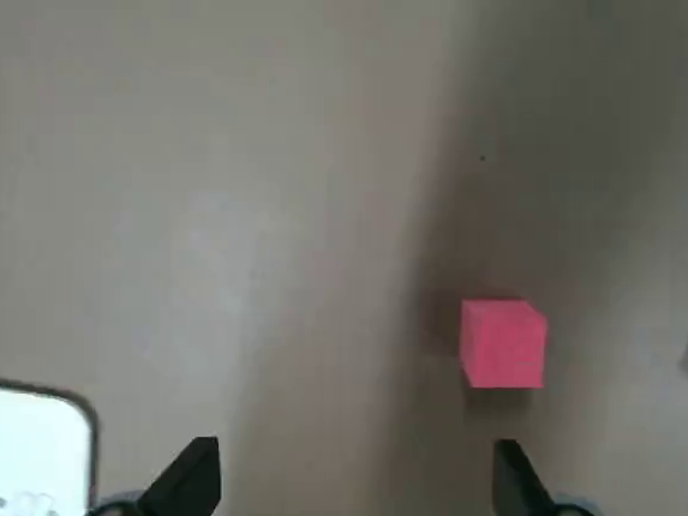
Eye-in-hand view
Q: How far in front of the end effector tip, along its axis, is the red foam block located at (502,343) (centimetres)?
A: The red foam block located at (502,343) is 22.3 cm ahead.
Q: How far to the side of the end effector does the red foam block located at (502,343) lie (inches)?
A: Around 4.0 in right.
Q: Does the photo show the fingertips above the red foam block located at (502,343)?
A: No.
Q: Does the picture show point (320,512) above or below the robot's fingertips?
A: In the picture, point (320,512) is below the robot's fingertips.
